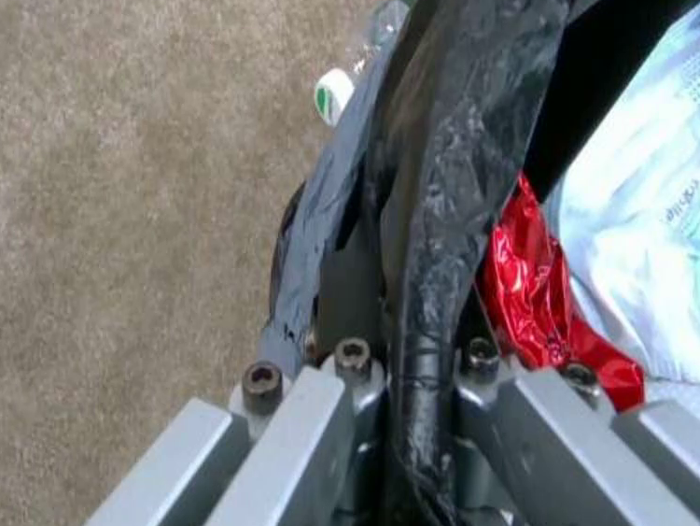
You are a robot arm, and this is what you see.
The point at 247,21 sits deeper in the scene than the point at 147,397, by 3.8 inches.
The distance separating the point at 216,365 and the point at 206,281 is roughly 1.8 inches.
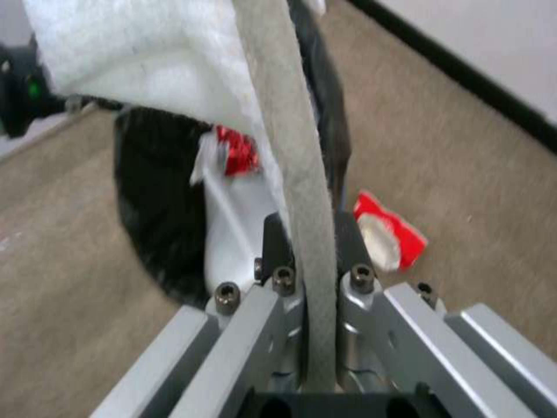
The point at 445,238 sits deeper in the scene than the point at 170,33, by 21.7 inches.
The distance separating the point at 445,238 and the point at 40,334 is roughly 34.4 inches.
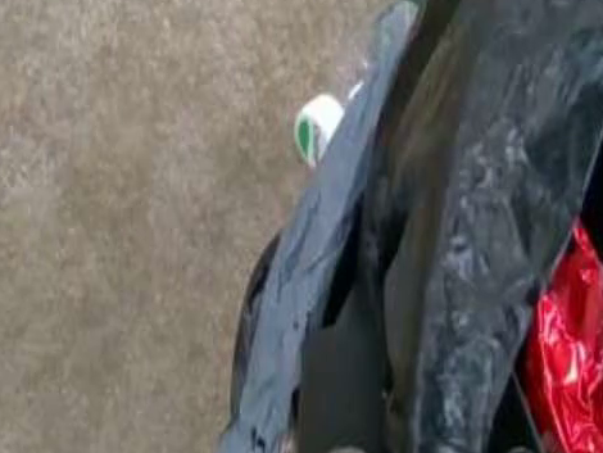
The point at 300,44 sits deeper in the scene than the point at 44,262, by 4.3 inches.
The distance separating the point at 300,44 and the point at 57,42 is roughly 6.1 inches.
